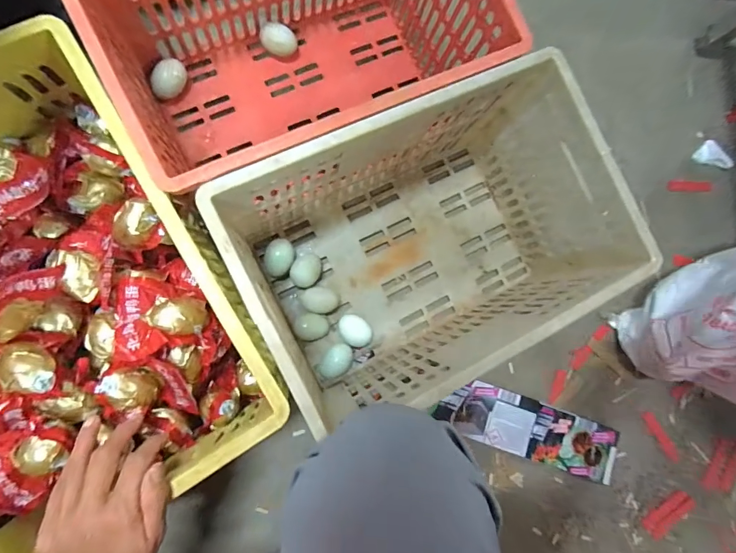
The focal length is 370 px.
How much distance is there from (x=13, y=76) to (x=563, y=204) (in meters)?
0.687

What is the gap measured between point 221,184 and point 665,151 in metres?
0.868

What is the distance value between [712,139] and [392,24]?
675 mm

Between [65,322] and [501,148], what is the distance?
634 mm

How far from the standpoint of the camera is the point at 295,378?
0.375 m

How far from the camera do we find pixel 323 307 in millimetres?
590

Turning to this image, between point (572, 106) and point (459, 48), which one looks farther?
point (459, 48)

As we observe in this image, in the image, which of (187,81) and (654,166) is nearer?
(187,81)

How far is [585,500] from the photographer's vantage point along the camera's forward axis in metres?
0.667

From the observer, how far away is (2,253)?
40.8cm

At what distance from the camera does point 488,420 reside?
25.64 inches

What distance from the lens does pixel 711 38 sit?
2.394ft

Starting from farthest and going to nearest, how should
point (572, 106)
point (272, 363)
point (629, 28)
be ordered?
point (629, 28), point (572, 106), point (272, 363)

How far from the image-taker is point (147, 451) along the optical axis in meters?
0.356

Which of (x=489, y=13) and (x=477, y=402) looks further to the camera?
(x=477, y=402)

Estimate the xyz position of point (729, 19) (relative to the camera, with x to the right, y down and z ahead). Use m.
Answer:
(0.693, -0.493, 0.718)

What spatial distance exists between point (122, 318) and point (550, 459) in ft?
2.300

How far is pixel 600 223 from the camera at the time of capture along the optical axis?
503mm

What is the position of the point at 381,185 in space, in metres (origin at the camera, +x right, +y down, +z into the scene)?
(0.023, -0.158, 0.653)

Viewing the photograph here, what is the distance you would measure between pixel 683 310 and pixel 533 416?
29.1 centimetres

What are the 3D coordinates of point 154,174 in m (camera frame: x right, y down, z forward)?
(-0.208, -0.099, 0.365)

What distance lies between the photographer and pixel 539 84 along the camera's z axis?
0.487 metres

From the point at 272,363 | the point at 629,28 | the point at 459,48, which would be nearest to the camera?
the point at 272,363
